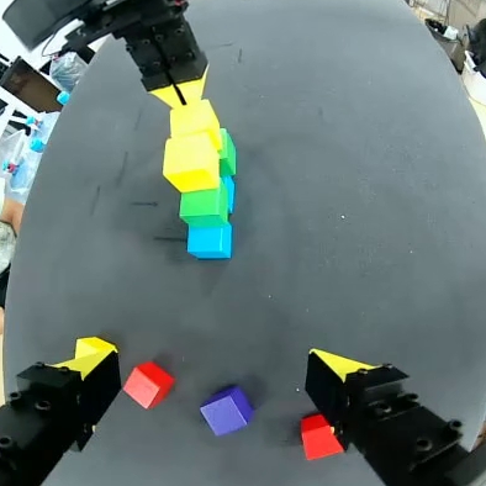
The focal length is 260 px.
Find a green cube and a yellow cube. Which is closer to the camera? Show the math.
Green cube: at (204, 209), depth ~ 18.1 cm
Yellow cube: at (190, 169), depth ~ 15.8 cm
Compare the depths: 15.8 < 18.1
Closer: yellow cube
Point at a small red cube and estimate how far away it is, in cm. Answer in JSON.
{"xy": [148, 383], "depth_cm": 20.2}
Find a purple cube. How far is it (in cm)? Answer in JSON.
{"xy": [228, 412], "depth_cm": 17.6}
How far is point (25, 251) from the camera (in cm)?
32.9
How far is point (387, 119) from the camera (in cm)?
20.3
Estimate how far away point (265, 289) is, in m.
0.21
